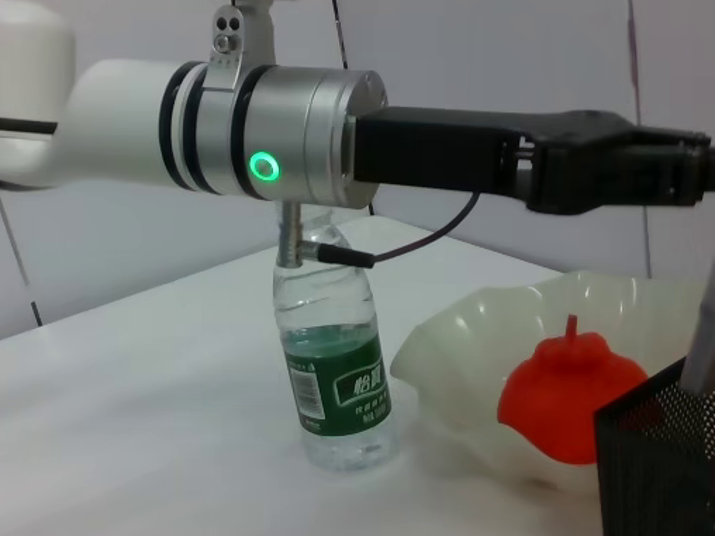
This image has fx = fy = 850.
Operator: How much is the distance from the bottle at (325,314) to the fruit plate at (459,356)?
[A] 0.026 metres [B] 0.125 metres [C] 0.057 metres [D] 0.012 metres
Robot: B
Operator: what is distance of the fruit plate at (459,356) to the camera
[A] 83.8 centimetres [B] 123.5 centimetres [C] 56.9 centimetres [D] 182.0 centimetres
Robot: C
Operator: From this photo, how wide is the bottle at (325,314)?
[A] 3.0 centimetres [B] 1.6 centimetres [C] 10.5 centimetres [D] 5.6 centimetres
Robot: D
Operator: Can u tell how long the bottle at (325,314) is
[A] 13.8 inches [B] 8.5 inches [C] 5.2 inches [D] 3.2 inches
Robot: C
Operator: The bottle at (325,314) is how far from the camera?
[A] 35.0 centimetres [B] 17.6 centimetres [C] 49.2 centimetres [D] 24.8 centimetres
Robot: C
